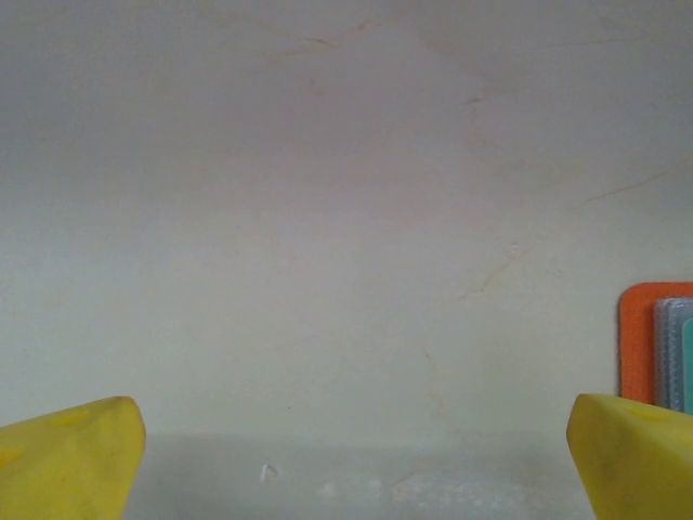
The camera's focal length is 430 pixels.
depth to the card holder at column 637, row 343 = 0.122 metres
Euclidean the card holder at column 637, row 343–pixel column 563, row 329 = 0.021 metres
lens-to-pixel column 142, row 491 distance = 0.133 metres
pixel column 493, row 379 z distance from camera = 0.126 metres
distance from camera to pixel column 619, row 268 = 0.124 metres
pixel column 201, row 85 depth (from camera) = 0.136 metres
